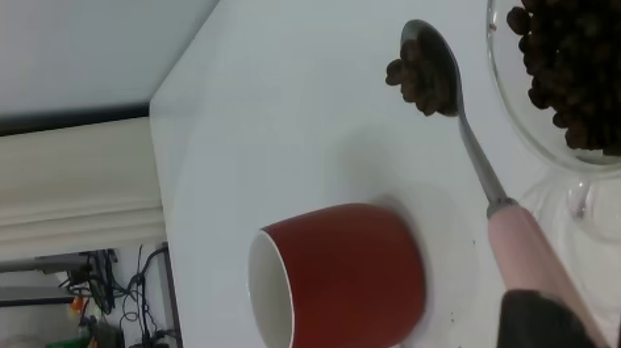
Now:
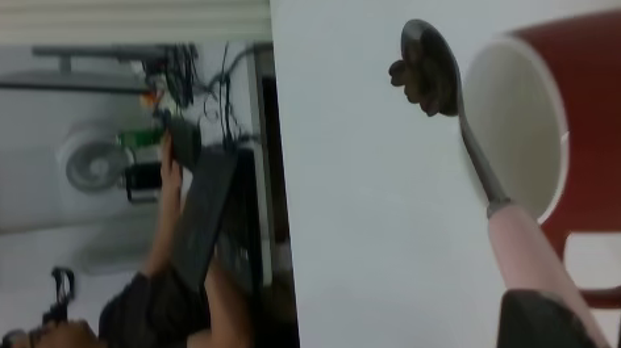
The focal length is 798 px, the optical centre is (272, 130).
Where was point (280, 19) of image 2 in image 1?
[173, 220]
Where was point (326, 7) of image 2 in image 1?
[200, 211]
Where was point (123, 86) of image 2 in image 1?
[46, 296]
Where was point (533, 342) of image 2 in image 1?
on the gripper
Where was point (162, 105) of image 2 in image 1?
[88, 313]
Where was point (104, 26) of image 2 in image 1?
[18, 243]
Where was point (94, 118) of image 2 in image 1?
[20, 334]
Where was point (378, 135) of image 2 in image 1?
[243, 313]
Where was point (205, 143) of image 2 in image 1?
[127, 345]
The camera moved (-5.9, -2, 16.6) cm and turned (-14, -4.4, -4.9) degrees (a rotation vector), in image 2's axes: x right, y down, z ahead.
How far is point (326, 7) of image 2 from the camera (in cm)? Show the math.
Match in image 1: (200, 211)
Lens distortion: small
With the camera's turn undone = (200, 211) rotated by (14, 4.4, 4.9) degrees = (263, 11)
Parallax in x = 263 − 326 = -63 px
Pixels from centre = 263 − 272 = -9 px
Depth = (focal length × move right − pixels from centre × move ahead) / parallax = (798 × (-5.9) − (-9) × 16.6) / (-63) = (-4708.2 − (-149.4)) / (-63) = -4558.8 / (-63) = 72.4 cm
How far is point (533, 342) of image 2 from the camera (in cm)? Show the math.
Match in image 1: it moves with the camera, so can't triangulate
Depth ≈ 10.6 cm
